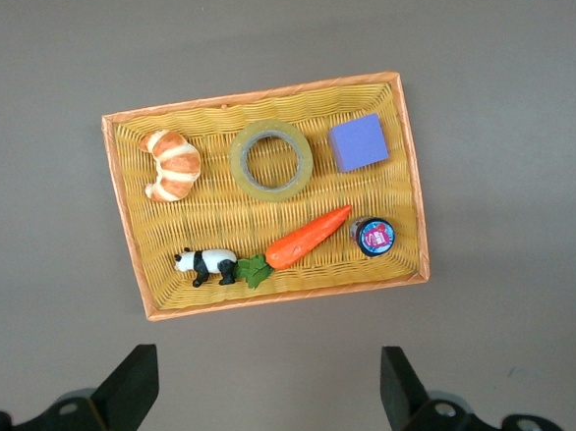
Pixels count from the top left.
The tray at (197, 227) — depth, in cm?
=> 57.4 cm
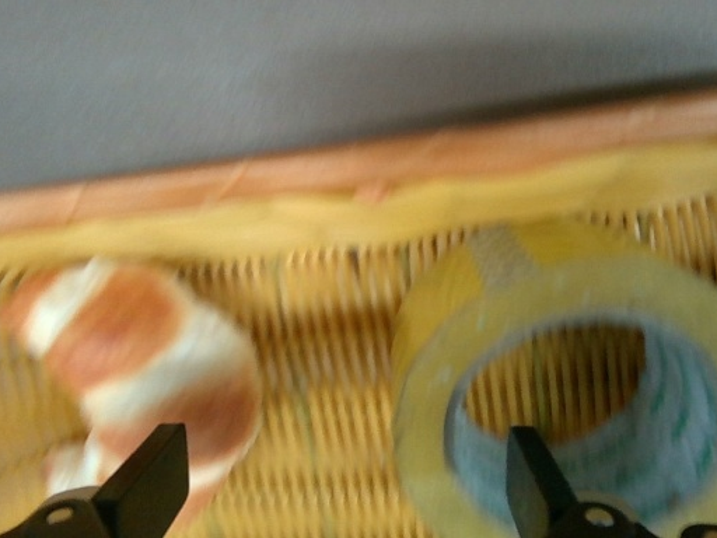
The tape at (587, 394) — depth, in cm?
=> 20.7 cm
